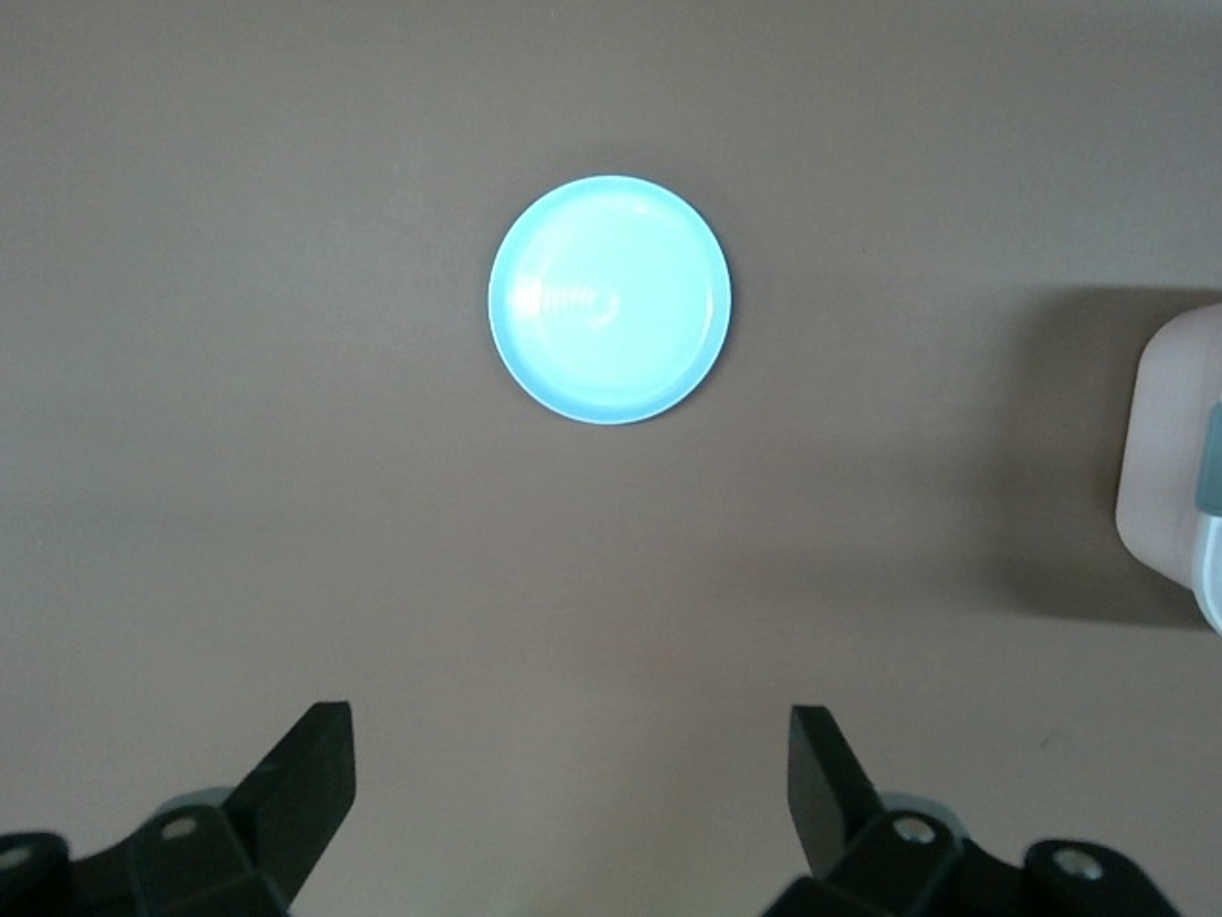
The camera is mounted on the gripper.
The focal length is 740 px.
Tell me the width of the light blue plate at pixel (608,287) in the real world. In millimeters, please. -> Around 186 mm
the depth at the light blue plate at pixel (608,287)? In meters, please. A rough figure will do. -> Around 0.57 m
